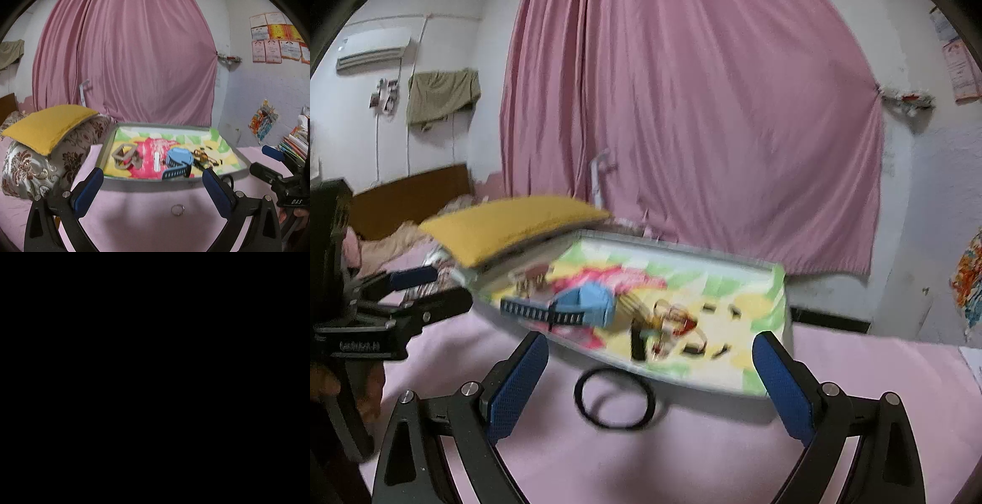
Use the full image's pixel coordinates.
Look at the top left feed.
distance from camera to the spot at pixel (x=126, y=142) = 12.9 in
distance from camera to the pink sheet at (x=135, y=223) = 5.2 in
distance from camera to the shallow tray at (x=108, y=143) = 10.9 in
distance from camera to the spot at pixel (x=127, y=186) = 6.7 in
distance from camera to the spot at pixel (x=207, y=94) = 49.8 in
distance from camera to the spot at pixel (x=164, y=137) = 15.0 in
